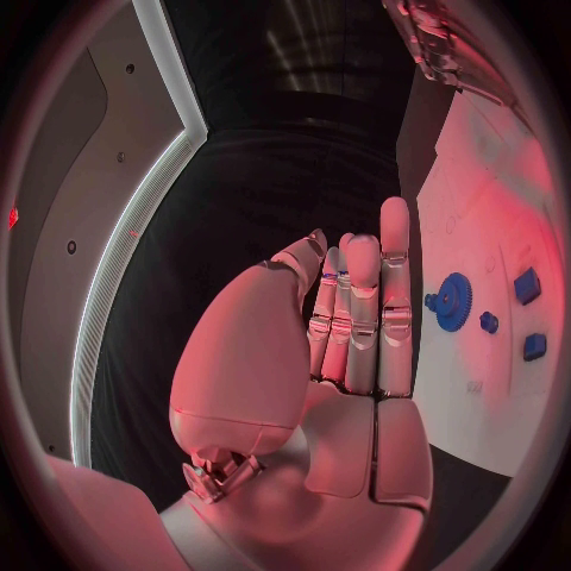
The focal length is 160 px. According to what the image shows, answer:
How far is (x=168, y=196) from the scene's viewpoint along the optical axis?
1180 mm

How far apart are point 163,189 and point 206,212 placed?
87.4 cm

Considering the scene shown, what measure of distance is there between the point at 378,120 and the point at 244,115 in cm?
112.8

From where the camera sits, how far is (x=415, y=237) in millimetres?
294

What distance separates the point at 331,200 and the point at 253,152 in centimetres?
68.6

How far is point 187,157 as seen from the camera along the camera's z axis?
134.3 centimetres

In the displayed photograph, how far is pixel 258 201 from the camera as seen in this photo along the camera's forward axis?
32.76 inches

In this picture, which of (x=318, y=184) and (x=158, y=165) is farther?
(x=158, y=165)

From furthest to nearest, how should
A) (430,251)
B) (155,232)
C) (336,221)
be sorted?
(155,232) > (336,221) > (430,251)

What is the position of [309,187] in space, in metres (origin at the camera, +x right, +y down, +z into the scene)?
(0.115, -0.415, 0.783)

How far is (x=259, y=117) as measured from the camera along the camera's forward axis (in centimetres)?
108.8

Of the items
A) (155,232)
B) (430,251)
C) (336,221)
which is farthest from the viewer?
(155,232)

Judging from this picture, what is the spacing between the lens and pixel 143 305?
839mm

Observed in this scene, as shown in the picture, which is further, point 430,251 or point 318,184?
point 318,184

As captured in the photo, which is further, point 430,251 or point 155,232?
point 155,232

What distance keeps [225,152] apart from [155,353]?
1.29 meters

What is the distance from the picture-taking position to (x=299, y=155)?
2.892ft

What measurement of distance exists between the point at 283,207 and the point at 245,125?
102.4 cm

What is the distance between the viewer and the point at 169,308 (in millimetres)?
777

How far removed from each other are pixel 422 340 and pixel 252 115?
5.394 feet

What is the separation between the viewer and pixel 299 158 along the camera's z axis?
870mm

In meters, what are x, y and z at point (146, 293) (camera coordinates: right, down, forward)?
(-0.979, 0.041, 0.862)

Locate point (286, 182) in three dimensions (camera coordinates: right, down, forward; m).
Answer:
(-0.011, -0.462, 0.830)
